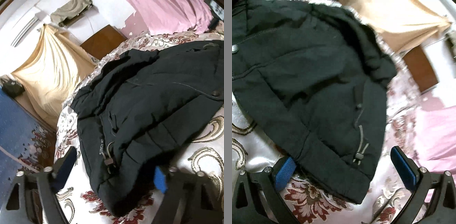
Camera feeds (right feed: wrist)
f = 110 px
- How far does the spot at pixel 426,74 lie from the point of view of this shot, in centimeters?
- Around 131.5 cm.
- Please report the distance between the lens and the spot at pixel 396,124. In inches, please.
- Around 18.0 in.
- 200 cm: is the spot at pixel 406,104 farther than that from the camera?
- Nope.
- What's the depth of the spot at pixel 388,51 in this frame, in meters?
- Around 1.036 m.
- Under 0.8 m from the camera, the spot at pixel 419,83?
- Nope.
